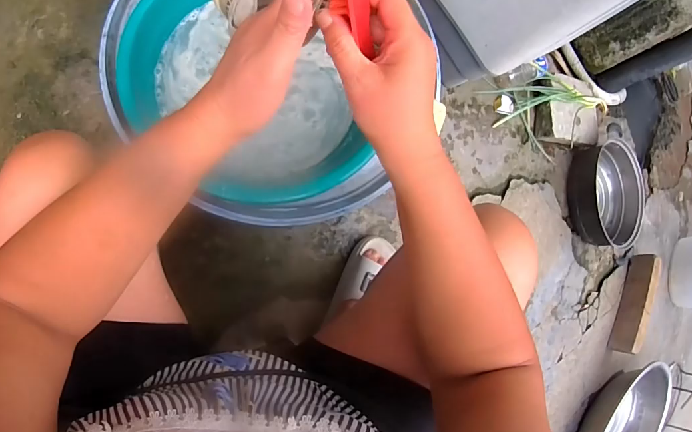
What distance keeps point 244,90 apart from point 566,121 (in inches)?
39.03

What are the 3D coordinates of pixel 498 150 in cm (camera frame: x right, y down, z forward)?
(39.1, -15.3, 97.5)

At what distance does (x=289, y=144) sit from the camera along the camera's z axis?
523 mm

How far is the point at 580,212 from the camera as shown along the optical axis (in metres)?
1.049

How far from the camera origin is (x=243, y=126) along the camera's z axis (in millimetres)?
265

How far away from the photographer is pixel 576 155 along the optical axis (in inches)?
43.76

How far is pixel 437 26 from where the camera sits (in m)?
0.788

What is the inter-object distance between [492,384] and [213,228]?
62.5 centimetres

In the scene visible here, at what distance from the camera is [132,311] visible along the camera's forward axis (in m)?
0.352

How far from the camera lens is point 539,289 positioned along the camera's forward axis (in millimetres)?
996

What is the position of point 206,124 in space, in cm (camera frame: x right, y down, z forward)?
(-9.4, -6.3, 26.2)

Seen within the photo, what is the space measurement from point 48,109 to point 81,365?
20.94 inches

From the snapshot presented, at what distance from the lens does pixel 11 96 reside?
2.059 feet

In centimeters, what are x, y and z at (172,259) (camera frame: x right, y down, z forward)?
(-34.4, 9.1, 76.7)

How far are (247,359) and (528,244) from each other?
31.7 cm

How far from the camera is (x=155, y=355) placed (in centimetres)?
70.5
